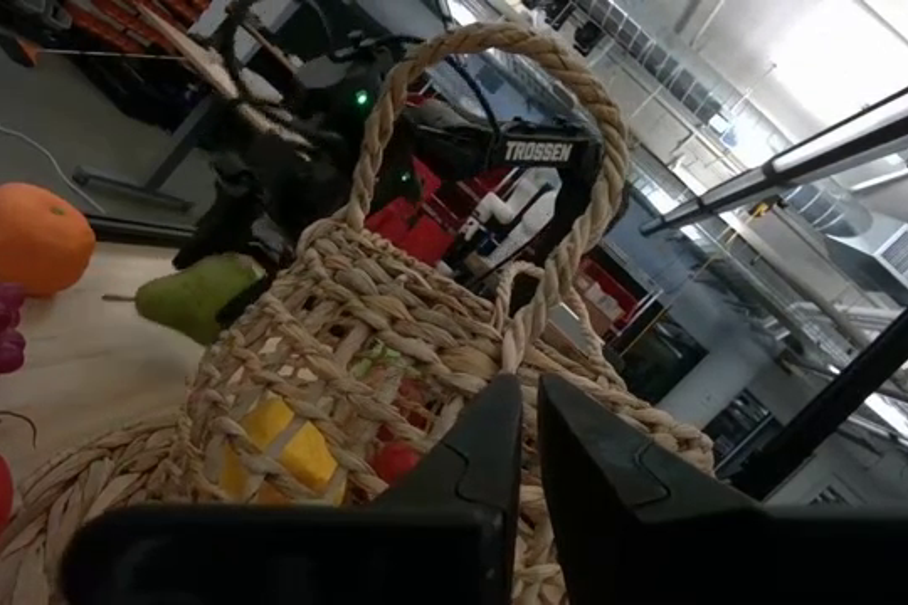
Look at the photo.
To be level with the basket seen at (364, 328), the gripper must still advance 10 cm.
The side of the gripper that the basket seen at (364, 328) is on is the left.
